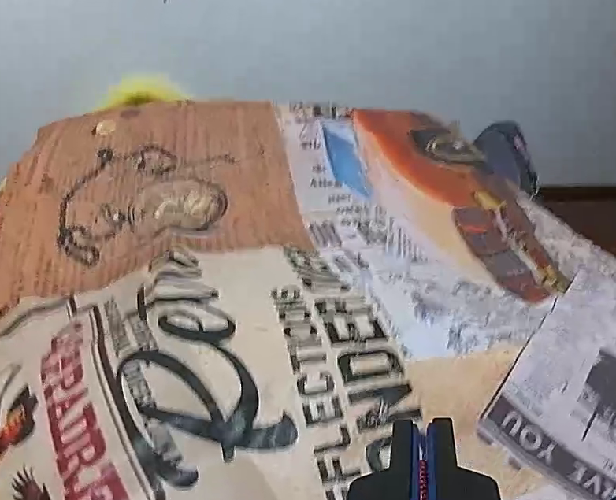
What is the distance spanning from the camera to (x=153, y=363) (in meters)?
0.303

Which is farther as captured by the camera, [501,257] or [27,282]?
[501,257]

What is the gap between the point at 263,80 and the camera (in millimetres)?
1407

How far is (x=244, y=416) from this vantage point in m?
0.276

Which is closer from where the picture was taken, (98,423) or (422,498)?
(422,498)

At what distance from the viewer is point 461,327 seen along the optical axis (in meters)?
0.344

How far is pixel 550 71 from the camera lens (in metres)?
1.555

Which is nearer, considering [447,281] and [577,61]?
[447,281]

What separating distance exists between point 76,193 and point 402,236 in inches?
16.58

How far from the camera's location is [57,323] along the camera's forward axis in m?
0.432

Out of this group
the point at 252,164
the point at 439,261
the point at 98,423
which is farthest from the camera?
the point at 252,164

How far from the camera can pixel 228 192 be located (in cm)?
62.8

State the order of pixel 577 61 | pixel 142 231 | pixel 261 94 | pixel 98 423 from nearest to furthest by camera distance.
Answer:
pixel 98 423 < pixel 142 231 < pixel 261 94 < pixel 577 61

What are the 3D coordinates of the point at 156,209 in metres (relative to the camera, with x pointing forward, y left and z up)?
(0.600, 0.196, 0.055)

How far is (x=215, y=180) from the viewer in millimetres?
651

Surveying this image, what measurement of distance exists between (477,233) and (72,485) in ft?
1.708

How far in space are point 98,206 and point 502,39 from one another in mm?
1430

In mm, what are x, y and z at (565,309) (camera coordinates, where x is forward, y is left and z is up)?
(383, -227, -50)

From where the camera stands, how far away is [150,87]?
1335mm

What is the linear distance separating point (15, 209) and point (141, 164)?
0.192 metres

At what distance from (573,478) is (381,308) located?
0.185 m

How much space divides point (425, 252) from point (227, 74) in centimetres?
106.2

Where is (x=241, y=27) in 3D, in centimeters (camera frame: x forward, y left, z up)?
(130.5, 22.2, 64.6)
